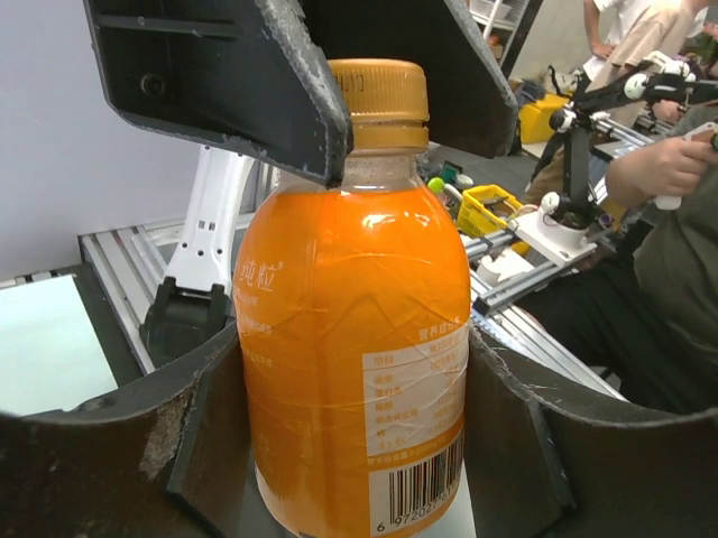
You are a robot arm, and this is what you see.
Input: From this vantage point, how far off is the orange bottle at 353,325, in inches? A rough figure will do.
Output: 4 inches.
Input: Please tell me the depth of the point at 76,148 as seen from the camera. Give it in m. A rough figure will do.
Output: 0.58 metres.
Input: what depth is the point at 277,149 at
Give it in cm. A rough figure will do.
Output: 10 centimetres.
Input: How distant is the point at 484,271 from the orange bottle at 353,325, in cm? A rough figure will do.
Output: 79 centimetres.
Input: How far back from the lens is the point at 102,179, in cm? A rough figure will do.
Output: 63 centimetres.
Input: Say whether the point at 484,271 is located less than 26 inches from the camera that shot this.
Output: Nope.
